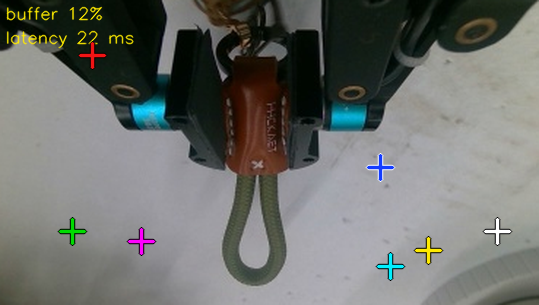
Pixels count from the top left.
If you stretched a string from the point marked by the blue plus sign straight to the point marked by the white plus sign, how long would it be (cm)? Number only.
9.3
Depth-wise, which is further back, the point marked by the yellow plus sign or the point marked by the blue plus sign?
point marked by the yellow plus sign
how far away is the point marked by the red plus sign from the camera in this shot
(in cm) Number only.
6.2
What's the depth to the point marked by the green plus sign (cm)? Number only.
19.6
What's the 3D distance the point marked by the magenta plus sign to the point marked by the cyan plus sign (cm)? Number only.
16.0
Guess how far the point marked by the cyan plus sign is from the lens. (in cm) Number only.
20.6
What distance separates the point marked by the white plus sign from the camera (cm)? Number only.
18.5
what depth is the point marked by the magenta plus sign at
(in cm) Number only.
19.9
